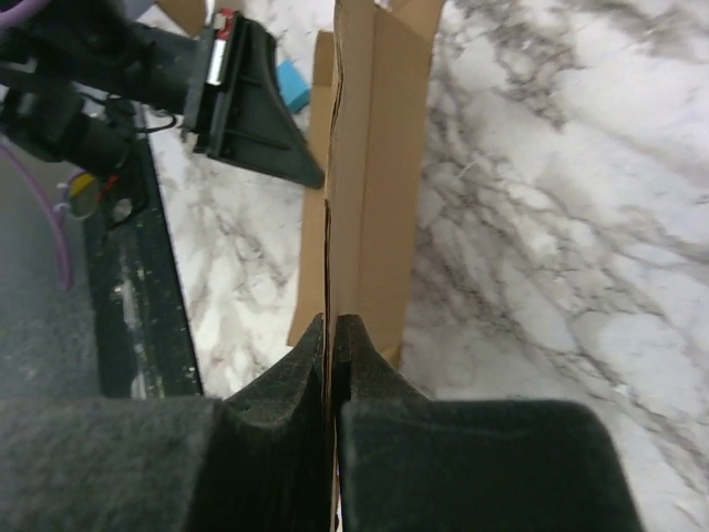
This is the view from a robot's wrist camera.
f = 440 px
Please tell me whether pixel x=482, y=185 or pixel x=171, y=122 is farther from the camera. Reply in plain English. Ranking pixel x=482, y=185 and pixel x=171, y=122 by depth, the farther comes out as pixel x=171, y=122.
Please tell me whether pixel x=525, y=421 or pixel x=640, y=115 is farther from the camera. Reply in plain English. Between pixel x=525, y=421 and pixel x=640, y=115, the more distant from the lens is pixel x=640, y=115.
Tell me if pixel x=447, y=368 is beyond 5 inches from the camera. (yes/no) yes
